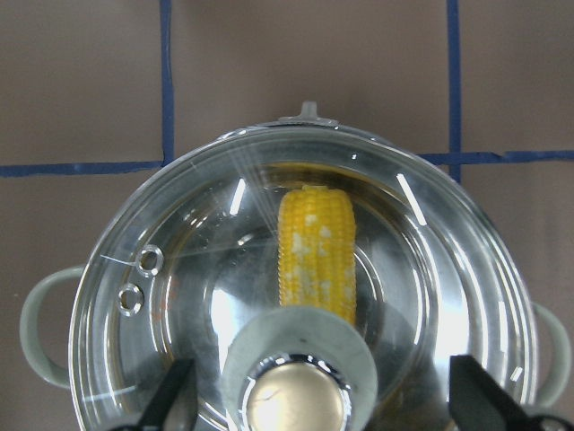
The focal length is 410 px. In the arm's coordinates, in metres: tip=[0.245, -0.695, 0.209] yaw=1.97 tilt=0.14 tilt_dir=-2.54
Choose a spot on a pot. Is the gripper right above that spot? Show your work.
Pot: pixel (437, 246)
Where the gripper would land: (319, 363)
Error right in the picture ≈ 0.074 m
Error up in the picture ≈ 0.042 m
Picture right, in the arm's axes = (cos(yaw), sin(yaw)) = (cos(1.97), sin(1.97)) = (-0.389, 0.921)
Picture up, in the arm's axes = (-sin(yaw), cos(yaw)) = (-0.921, -0.389)
Move = error right × picture right + error up × picture up = 0.074 × (-0.389, 0.921) + 0.042 × (-0.921, -0.389) = (-0.067, 0.052) m
New position = tip + move = (0.245, -0.695) + (-0.067, 0.052) = (0.178, -0.643) m
Length of the move = √((-0.067)² + 0.052²) = 0.085 m
Lined up (within 0.02 m)? 0.085 ≥ 0.02, so no
